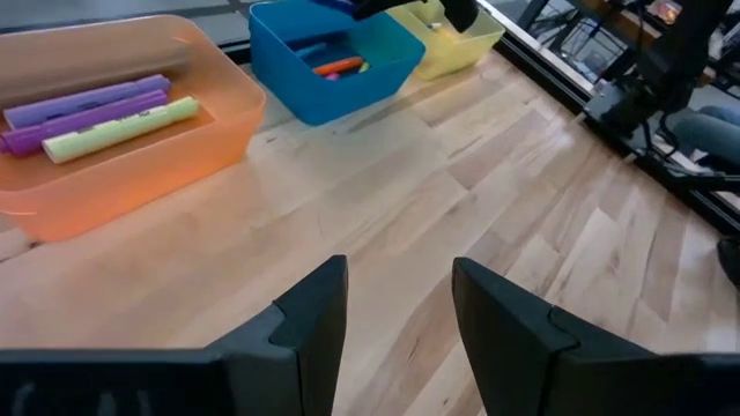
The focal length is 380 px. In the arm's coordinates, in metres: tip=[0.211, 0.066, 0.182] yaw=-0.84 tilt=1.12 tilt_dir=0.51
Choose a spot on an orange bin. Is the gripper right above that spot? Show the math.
Orange bin: at (110, 146)
Going straight down, the gripper lands: below the image
Gap right in the image ≈ -0.165 m
Gap up in the image ≈ 0.180 m
Image right, in the arm's axes = (cos(yaw), sin(yaw)) = (cos(-0.84), sin(-0.84)) = (0.667, -0.745)
Image up, in the arm's axes = (-sin(yaw), cos(yaw)) = (0.745, 0.667)
Move = gap right * image right + gap up * image up = -0.165 * (0.667, -0.745) + 0.180 * (0.745, 0.667) = (0.024, 0.243) m
Target = tip + move = (0.211, 0.066) + (0.024, 0.243) = (0.235, 0.309) m
Distance to move = sqrt(0.024^2 + 0.243^2) = 0.244 m
Lined up (within 0.02 m)? 0.244 >= 0.02, so no
